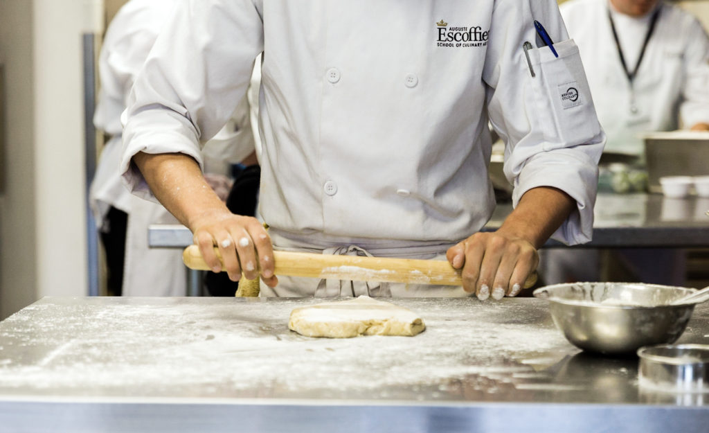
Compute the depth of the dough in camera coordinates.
1.60 metres

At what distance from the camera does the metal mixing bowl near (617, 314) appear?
1.47 metres

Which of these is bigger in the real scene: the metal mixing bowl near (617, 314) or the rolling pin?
the rolling pin

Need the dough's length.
0.16 metres

